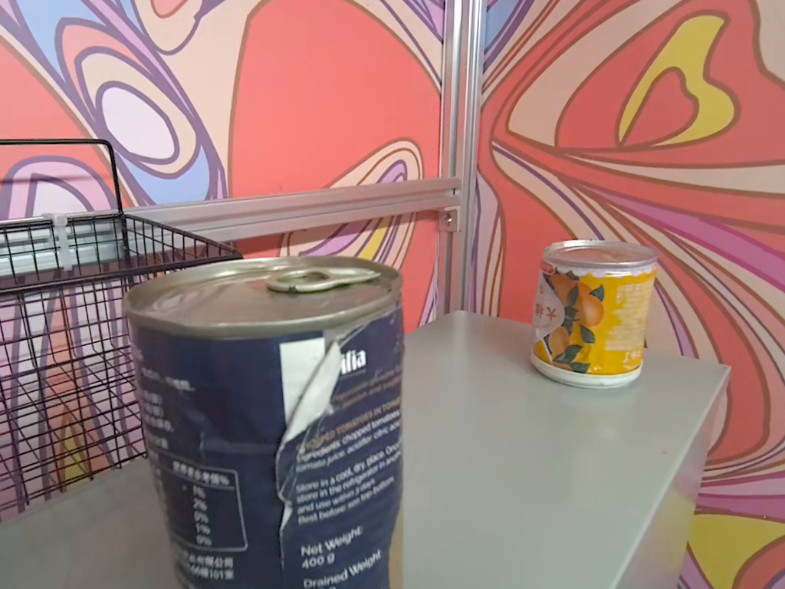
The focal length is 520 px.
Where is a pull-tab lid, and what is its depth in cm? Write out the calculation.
Location: (251, 299)
Edge pixels: (126, 305), (400, 290)
Apparent span = √((400 − 126)² + (305 − 290)²) = 274 px
True span ≈ 6.7 cm
Depth = focal length × true span ÷ apparent span = 520 × 6.7 ÷ 274 = 12.7 cm
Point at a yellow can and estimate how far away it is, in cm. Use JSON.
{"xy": [594, 289], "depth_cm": 30.2}
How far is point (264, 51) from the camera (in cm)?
45.5
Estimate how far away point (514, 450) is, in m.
0.265
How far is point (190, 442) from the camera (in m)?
0.121
